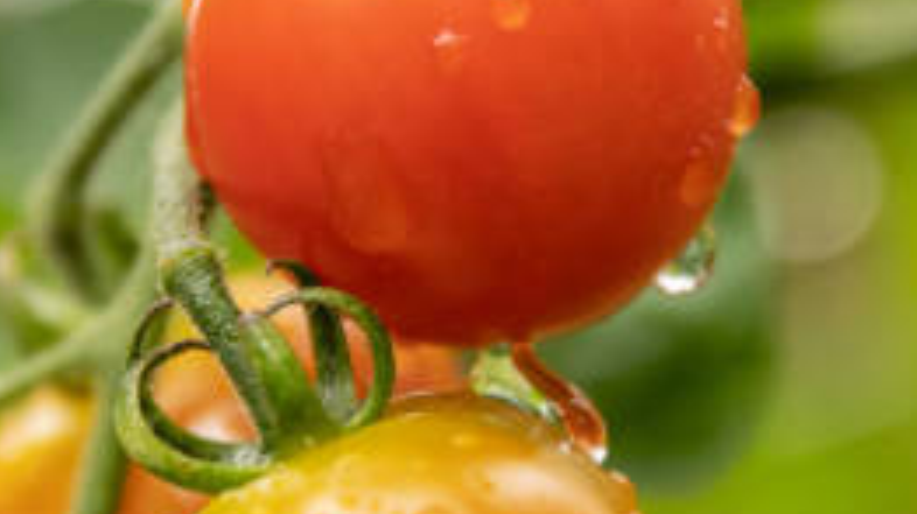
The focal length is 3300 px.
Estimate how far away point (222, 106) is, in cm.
16.9
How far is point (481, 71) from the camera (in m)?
0.167
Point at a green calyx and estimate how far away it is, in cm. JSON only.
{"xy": [250, 372], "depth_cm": 16.8}
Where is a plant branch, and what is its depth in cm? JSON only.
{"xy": [92, 145], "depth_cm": 19.0}
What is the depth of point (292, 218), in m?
0.169
